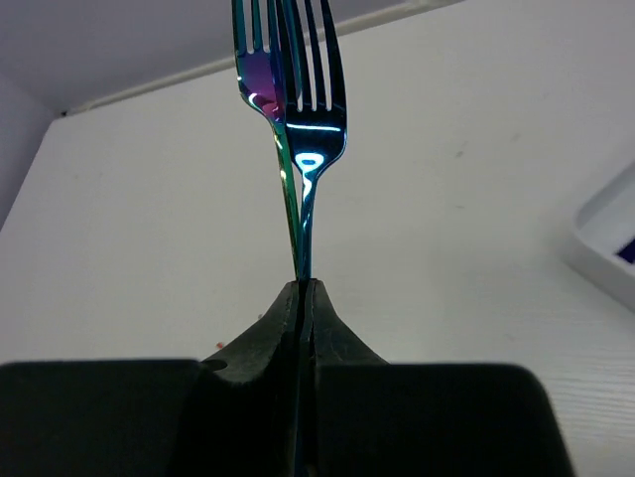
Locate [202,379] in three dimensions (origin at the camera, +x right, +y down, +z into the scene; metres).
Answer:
(-0.011, 0.013, 0.036)

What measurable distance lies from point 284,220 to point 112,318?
21.3 centimetres

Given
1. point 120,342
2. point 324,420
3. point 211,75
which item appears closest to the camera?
point 324,420

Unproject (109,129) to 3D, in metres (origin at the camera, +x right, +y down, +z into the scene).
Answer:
(-0.316, -0.168, 0.586)

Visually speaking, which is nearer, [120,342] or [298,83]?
[298,83]

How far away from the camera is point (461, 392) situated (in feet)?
0.106

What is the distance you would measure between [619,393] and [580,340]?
0.033m

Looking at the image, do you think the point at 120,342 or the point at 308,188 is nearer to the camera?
the point at 308,188

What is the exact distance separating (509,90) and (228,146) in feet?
0.967

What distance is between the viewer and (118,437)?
30 mm

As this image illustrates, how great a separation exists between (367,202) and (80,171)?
455 millimetres

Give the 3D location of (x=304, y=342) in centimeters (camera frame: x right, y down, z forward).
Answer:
(-0.4, 2.3, 9.1)

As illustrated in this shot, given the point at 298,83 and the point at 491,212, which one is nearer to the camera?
the point at 298,83

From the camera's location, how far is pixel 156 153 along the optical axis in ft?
1.668

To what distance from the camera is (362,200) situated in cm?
34.7

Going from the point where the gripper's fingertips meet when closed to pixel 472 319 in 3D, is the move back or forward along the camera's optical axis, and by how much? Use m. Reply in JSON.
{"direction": "forward", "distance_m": 0.120}

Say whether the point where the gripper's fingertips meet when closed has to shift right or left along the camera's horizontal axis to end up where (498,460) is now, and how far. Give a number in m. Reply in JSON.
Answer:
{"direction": "right", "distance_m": 0.019}

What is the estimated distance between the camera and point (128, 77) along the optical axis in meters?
0.589

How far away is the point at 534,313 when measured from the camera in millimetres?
256

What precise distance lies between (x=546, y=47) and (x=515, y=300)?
23.3 centimetres

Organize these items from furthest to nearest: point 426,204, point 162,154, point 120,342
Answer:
point 162,154 → point 120,342 → point 426,204

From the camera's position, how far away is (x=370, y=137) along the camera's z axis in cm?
37.4

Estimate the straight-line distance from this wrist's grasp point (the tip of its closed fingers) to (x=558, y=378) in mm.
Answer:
185

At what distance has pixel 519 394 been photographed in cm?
3.2

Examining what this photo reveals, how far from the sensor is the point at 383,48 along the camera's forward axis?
16.57 inches

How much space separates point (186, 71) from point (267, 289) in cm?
39.7

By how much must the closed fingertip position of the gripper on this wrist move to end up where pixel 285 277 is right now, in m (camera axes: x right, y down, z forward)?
(-0.025, 0.013, 0.196)
